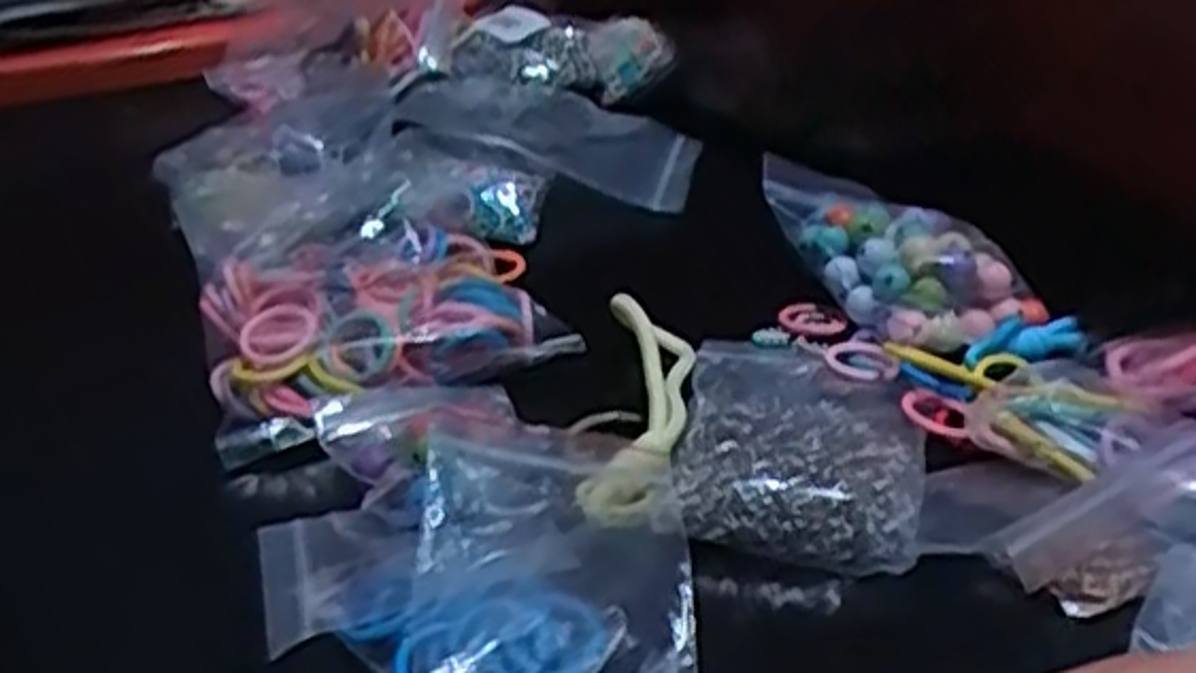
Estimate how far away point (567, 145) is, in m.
0.572
